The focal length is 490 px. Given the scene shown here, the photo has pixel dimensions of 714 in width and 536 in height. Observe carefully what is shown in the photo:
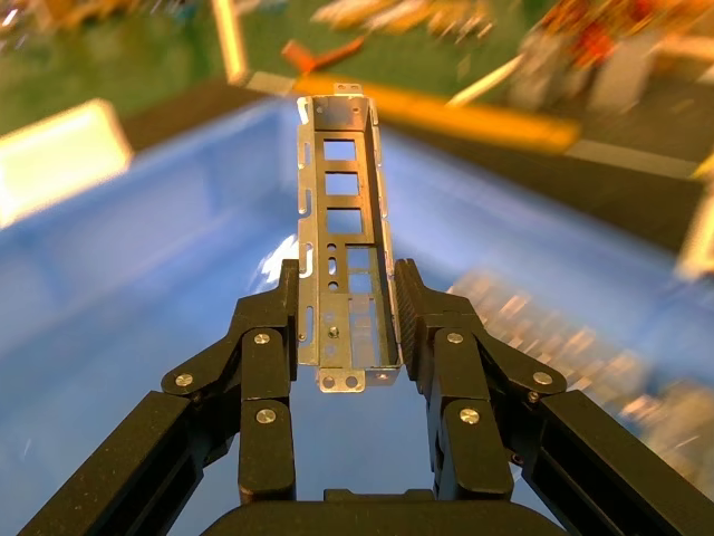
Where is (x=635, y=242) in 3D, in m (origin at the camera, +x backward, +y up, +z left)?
(-0.397, 0.020, -0.217)

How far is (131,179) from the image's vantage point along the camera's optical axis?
0.297m

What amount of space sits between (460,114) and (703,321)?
0.370 meters

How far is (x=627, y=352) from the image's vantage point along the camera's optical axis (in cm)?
28.7

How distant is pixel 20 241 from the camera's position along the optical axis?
0.858 ft

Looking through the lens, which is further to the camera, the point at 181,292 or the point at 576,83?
the point at 576,83

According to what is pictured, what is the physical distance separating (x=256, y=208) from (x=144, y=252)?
0.098 m

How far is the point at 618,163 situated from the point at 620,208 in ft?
0.252

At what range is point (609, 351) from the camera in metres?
0.289

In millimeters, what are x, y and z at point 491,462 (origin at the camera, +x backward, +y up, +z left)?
(-87, -34, -24)

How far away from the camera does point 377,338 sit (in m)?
0.157

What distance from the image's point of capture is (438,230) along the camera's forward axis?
32.7 cm

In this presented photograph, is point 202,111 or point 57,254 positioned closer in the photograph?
point 57,254

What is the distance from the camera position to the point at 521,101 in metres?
1.117

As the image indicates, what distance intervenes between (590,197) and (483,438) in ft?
1.328

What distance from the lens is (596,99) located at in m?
1.092

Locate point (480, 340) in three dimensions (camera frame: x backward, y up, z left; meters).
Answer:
(-0.123, -0.018, -0.030)

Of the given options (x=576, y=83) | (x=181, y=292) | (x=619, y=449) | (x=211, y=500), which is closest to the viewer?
(x=619, y=449)

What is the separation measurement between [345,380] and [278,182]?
287mm

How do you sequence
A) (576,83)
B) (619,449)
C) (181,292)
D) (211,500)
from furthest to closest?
(576,83)
(181,292)
(211,500)
(619,449)

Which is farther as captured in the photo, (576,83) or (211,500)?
(576,83)

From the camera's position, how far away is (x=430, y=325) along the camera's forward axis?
0.126 metres

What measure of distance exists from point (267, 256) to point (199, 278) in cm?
5.2
